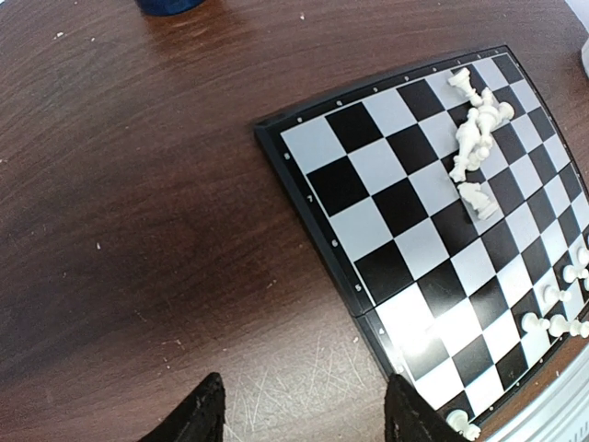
<question>Guess how far the spot at (64, 177) is from the lens.
(1) 19 centimeters
(2) 39 centimeters
(3) 10 centimeters</question>
<answer>1</answer>
<question>Under 33 centimeters from the camera, the spot at (321, 161)?
(1) Yes
(2) No</question>
<answer>1</answer>
<question>Need depth of the spot at (44, 258) from the camera.
(1) 19 centimeters
(2) 31 centimeters</question>
<answer>1</answer>
<question>If I'm looking through this camera, how far away is the spot at (86, 411)?
(1) 57 centimeters
(2) 32 centimeters
(3) 17 centimeters</question>
<answer>3</answer>
<question>Can you tell how far the spot at (180, 343) is from the camera?
(1) 19 centimeters
(2) 9 centimeters</question>
<answer>1</answer>
